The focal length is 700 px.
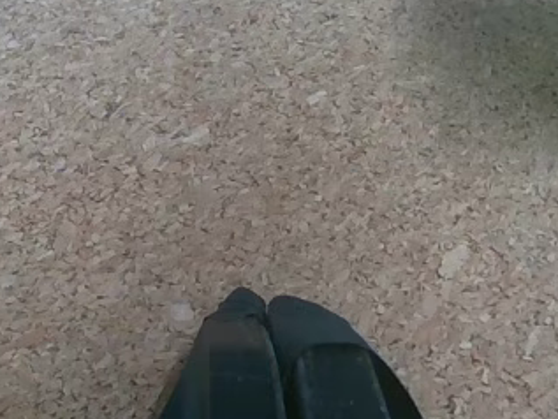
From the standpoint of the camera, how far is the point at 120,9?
142 mm

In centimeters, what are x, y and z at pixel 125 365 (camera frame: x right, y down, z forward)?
(-2.2, 2.3, 9.7)

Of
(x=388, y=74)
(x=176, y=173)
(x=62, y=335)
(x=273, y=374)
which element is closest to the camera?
(x=273, y=374)

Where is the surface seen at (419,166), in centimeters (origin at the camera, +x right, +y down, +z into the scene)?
(2.5, -0.8, 13.0)

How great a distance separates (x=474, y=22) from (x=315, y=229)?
0.07 m

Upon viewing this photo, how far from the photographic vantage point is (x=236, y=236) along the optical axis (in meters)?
0.11

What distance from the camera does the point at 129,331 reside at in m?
0.10

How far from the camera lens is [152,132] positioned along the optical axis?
12.4 centimetres

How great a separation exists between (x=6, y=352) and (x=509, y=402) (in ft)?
0.24

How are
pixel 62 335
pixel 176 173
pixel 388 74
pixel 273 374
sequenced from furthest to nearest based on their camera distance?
pixel 388 74 > pixel 176 173 > pixel 62 335 > pixel 273 374

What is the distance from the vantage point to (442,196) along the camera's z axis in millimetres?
127

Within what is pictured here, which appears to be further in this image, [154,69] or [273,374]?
[154,69]

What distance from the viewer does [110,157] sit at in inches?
4.69

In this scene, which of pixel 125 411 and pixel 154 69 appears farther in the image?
pixel 154 69

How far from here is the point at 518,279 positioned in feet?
0.39

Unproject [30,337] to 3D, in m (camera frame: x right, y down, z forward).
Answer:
(-0.036, 0.019, 0.097)

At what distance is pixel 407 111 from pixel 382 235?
3.0cm

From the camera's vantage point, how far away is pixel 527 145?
0.14 m

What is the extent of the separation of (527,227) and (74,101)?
0.274 feet

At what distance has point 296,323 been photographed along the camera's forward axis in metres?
0.09

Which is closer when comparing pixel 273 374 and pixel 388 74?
pixel 273 374
